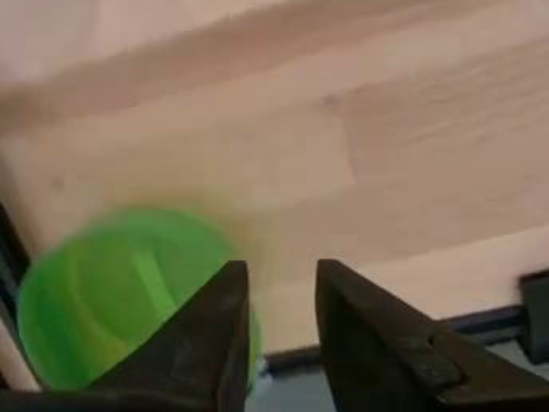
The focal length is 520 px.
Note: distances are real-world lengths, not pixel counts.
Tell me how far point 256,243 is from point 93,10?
14.0 centimetres

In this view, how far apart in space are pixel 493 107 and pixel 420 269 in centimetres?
9.1

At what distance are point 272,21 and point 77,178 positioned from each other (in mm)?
125

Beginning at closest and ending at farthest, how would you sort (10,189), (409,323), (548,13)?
(409,323)
(548,13)
(10,189)

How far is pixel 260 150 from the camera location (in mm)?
256

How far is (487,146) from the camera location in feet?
0.84

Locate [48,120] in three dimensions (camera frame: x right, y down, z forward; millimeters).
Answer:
(-112, -42, 246)

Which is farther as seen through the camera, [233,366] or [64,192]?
[64,192]

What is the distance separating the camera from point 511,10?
0.754 ft

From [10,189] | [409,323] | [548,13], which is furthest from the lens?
[10,189]

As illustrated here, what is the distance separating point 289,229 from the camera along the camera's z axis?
0.901 feet

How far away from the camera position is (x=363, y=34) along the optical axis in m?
0.23

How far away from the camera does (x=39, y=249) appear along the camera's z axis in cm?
27.7

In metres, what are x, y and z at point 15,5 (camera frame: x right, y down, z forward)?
(-0.118, -0.091, 0.223)

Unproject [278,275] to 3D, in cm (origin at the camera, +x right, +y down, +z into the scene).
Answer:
(0.2, 3.8, 28.7)

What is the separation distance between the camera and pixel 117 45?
0.761 feet

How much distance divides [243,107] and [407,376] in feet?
0.65

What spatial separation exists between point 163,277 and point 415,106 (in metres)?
0.16

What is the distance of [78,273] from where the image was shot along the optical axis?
28.0cm

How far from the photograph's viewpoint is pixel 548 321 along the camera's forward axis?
29.2cm

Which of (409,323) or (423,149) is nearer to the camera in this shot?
(409,323)

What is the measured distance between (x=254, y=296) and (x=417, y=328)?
0.731 ft

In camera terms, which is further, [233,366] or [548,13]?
[548,13]
